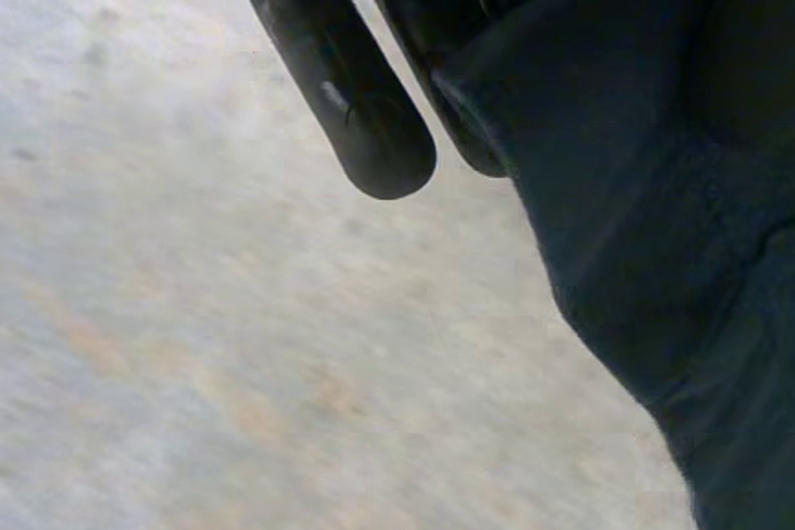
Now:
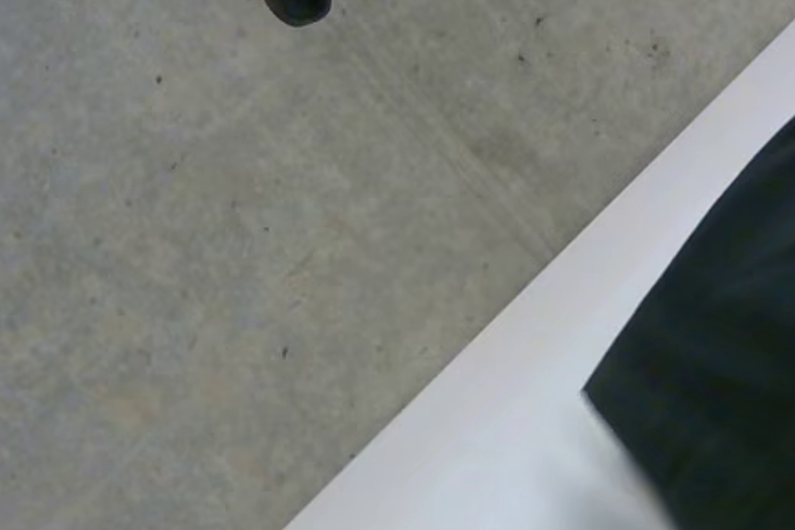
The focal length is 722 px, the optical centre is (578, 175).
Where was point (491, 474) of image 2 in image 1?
out of view
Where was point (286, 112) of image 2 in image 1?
[599, 362]
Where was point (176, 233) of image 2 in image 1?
[528, 490]
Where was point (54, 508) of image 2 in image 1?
out of view
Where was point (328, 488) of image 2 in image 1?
out of view
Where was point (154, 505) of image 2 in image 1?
out of view
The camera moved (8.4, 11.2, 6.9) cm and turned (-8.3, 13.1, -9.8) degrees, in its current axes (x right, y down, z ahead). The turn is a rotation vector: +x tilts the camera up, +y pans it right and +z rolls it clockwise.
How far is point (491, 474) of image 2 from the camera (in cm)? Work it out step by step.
Match in image 1: out of view, so can't triangulate
Depth ≈ 37.3 cm
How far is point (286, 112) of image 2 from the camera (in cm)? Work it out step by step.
Match in image 1: (599, 362)
Lens distortion: small
Without the rotation = (599, 362) rotated by (8.3, -13.1, 9.8) degrees = (411, 244)
Parallax in y = 244 - 112 = 132 px
Pixels from centre = 244 - 175 = 69 px
Depth = (focal length × move down - pixels from centre × move ahead) / parallax = (722 × 11.2 - 69 × 6.9) / 132 = (8086.4 - 476.1) / 132 = 7610.3 / 132 = 57.7 cm
